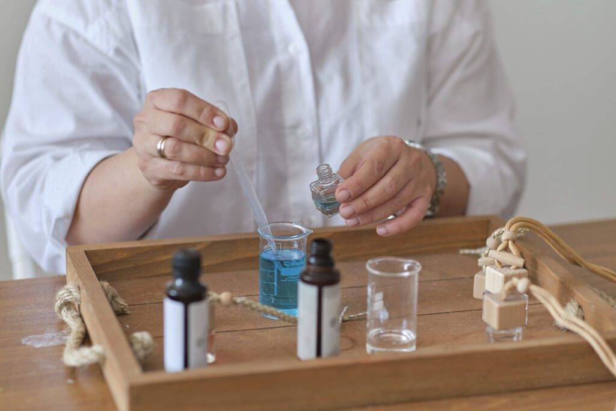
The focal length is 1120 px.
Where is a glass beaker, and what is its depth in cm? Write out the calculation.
Position in the image: (281, 264)
Endpoints: (277, 318), (285, 222)
Span in pixels = sqrt((285 - 277)^2 + (318 - 222)^2) = 96 px
Physical span ≈ 7.5 cm
Distance = focal length * physical span / span in pixels = 1120 * 7.5 / 96 = 87.5 cm
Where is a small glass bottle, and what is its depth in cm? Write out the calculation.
Position in the image: (186, 315)
Endpoints: (184, 367), (187, 250)
Span in pixels = sqrt((187 - 184)^2 + (367 - 250)^2) = 117 px
Physical span ≈ 7.7 cm
Distance = focal length * physical span / span in pixels = 1120 * 7.7 / 117 = 73.7 cm
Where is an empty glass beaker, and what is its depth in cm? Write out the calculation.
Position in the image: (391, 305)
Endpoints: (389, 351), (394, 257)
Span in pixels = sqrt((394 - 389)^2 + (351 - 257)^2) = 94 px
Physical span ≈ 6.8 cm
Distance = focal length * physical span / span in pixels = 1120 * 6.8 / 94 = 81.0 cm
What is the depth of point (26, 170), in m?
1.110
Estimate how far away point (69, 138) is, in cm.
109.8
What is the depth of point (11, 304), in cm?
91.2
